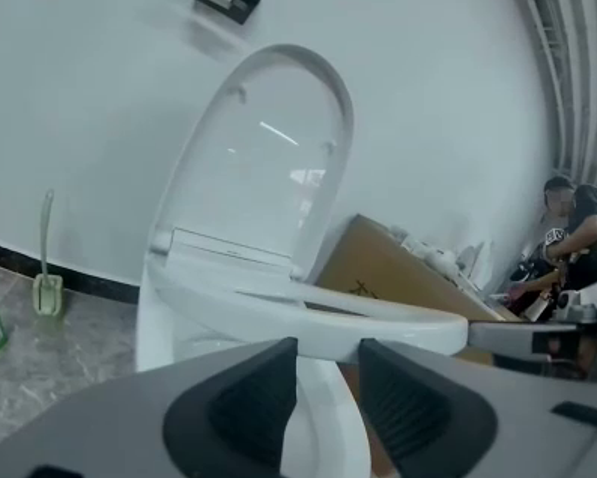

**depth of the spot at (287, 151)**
52.4 cm.

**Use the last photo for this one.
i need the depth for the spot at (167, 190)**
41.4 cm.

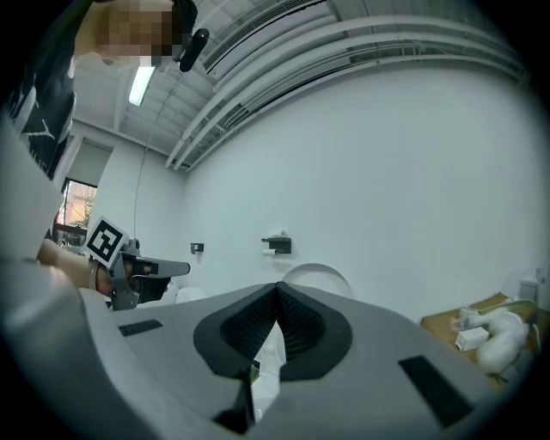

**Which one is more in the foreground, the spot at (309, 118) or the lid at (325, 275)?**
The lid at (325, 275).

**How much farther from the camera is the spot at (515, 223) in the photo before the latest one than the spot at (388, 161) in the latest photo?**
138.6 cm.

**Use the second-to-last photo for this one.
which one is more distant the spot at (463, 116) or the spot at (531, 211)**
The spot at (531, 211).

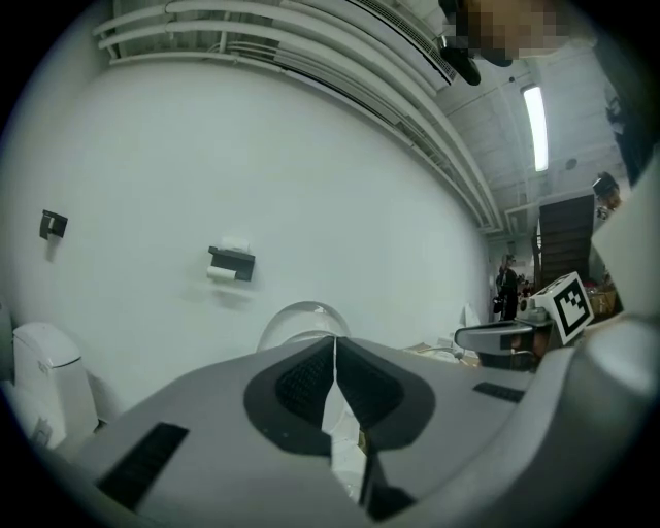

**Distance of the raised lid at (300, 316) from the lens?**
49.4 cm.

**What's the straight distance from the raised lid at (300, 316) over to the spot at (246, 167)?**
70.7 cm.

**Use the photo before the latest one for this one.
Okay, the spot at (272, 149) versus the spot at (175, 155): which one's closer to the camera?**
The spot at (272, 149).

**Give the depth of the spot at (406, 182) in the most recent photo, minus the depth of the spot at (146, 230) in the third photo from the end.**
54.5 cm.

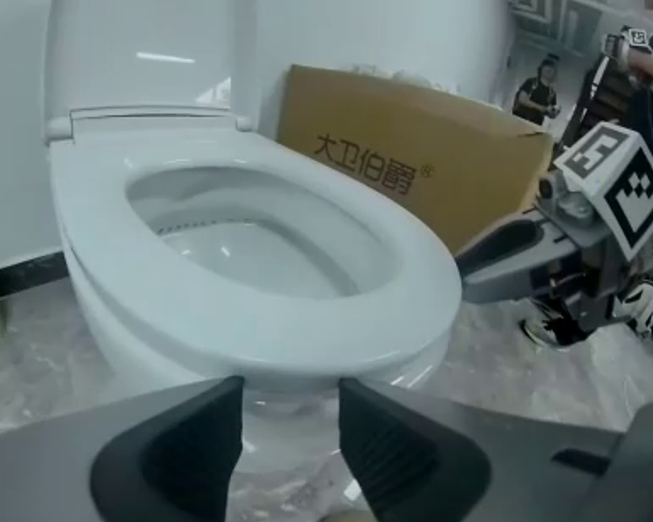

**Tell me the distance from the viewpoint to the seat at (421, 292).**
15.6 cm.

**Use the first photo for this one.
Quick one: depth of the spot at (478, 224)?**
154.0 cm.

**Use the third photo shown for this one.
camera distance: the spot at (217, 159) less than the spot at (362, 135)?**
Yes.

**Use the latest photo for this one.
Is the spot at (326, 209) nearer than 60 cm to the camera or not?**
Yes.

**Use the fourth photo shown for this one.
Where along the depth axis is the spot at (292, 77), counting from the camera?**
76.1 cm.

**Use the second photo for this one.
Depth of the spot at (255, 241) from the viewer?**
96.1 cm.

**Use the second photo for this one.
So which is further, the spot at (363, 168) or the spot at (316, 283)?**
The spot at (363, 168).

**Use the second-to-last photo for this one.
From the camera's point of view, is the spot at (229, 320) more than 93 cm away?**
No.

